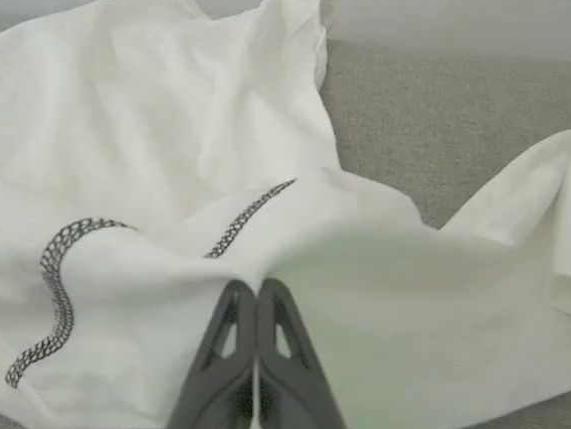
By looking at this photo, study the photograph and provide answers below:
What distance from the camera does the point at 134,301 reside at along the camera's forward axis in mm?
129

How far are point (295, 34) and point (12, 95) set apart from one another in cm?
17.3

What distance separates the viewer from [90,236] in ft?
0.43

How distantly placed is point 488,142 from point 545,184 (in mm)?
57

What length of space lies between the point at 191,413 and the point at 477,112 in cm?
28.5

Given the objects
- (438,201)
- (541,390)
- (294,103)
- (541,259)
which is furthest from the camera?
(294,103)

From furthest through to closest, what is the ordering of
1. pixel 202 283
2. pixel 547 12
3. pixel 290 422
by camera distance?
1. pixel 547 12
2. pixel 202 283
3. pixel 290 422

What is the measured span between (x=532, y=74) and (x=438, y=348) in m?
0.24

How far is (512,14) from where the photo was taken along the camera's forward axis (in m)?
0.45

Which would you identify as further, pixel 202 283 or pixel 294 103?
pixel 294 103

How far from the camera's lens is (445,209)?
247 mm

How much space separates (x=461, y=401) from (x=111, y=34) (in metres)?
0.28

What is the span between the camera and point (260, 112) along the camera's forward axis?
269 millimetres

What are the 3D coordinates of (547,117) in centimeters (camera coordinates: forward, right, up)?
(31.0, 15.7, 5.8)

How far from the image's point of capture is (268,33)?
1.046 ft

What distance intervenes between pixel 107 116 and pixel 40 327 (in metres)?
0.13

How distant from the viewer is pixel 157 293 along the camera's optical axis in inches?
4.82

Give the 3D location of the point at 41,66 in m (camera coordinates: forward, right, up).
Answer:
(0.270, -0.136, 0.082)

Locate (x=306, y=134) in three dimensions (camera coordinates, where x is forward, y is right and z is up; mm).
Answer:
(260, 10, 41)

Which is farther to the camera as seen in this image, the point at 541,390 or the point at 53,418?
the point at 541,390

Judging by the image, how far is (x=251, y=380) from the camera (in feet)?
0.26

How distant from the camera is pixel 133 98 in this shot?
0.884ft

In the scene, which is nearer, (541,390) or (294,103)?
(541,390)
